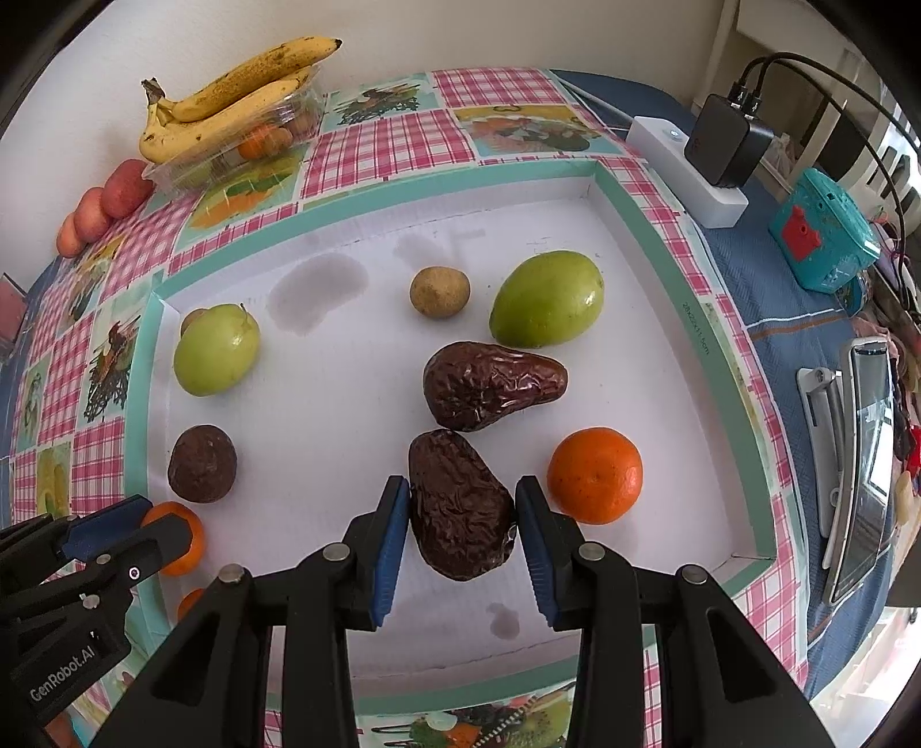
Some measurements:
Loading items starting from the right side of the image, is the orange at pixel (594, 475) loaded before or after the small brown fruit at pixel (439, 292)? Answer: before
To push the charger off the farther of the photo's left and right edges, which side of it do I poke, right or left? Answer: right
With y measured downward from the top of the image, whose center has the higher y number, the charger or the orange at pixel (594, 475)? Answer: the orange
If this camera image were flipped horizontally once, which side of the dark wrinkled avocado would the charger be on: right or left? Answer: left
A robot computes the horizontal offset from the dark round fruit at pixel (201, 464) to the orange at pixel (594, 475) in image pixels, with x increasing rightward. Is that offset positive or negative? Answer: positive
